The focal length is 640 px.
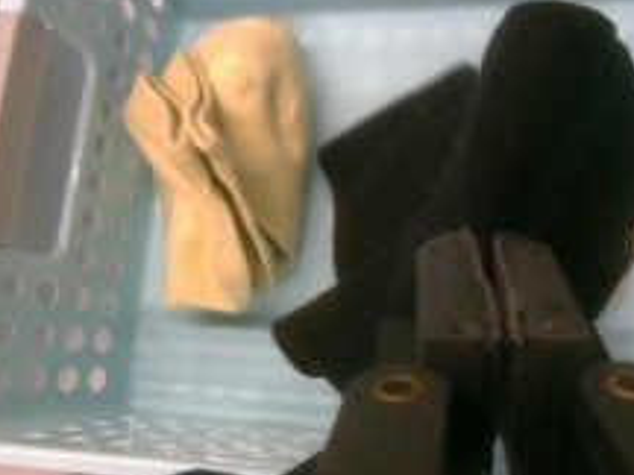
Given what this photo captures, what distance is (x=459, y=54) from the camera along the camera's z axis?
0.27 m

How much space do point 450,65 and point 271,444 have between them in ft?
0.55

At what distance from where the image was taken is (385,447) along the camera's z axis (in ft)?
0.20

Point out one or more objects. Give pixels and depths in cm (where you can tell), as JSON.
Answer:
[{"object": "black sock", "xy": [565, 109]}, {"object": "tan sock", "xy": [227, 165], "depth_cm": 22.2}]

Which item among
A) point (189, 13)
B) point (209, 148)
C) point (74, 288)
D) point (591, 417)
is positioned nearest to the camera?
point (591, 417)

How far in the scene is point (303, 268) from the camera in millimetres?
269

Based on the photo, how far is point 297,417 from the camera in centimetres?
25.8

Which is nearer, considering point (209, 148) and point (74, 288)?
point (209, 148)

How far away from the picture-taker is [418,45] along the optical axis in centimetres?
27.1

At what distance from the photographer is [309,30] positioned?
0.29 metres

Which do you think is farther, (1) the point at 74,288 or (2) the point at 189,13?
(2) the point at 189,13

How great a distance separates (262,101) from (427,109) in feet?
0.20

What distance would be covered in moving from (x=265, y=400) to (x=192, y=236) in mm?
74

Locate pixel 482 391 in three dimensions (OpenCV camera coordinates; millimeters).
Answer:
(20, 19, 76)

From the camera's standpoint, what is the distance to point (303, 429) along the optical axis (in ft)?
0.84

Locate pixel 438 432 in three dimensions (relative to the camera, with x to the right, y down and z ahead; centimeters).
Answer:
(1.2, 2.0, 6.3)

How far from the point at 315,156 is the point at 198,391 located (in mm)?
109

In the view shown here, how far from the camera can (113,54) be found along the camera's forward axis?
10.76 inches
